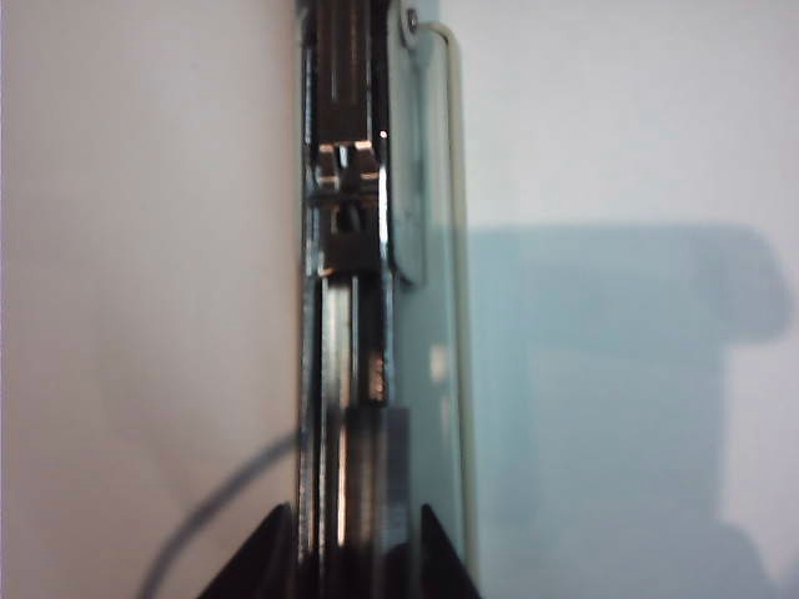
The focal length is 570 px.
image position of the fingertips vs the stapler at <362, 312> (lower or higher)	lower
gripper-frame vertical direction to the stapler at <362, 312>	up
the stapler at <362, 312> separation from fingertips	3.5 cm
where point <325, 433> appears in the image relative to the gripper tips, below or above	above
